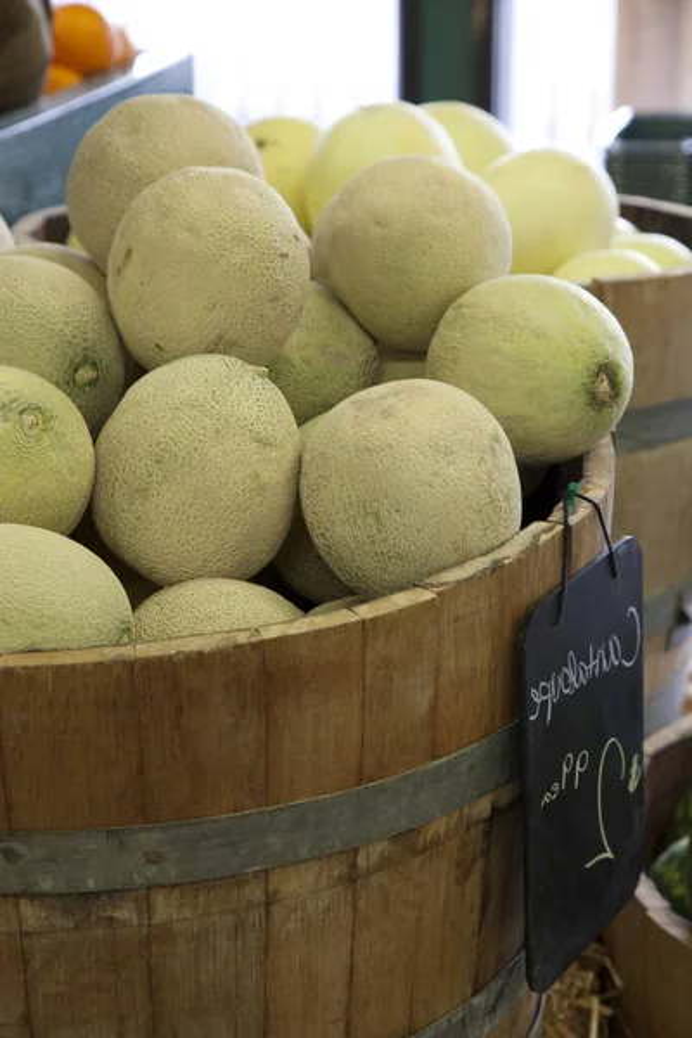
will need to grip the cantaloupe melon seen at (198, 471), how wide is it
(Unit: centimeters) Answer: The cantaloupe melon seen at (198, 471): about 15.4 centimeters.
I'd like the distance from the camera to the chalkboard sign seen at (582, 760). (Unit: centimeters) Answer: Roughly 121.2 centimeters.
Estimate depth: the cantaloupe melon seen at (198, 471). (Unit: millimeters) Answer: Approximately 1198 millimeters.
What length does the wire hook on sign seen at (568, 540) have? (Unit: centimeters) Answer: around 9.0 centimeters
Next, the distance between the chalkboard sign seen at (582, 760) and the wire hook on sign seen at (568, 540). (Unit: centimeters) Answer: It's about 15.1 centimeters.
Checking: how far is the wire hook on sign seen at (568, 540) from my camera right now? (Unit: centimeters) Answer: 116.6 centimeters from the camera.
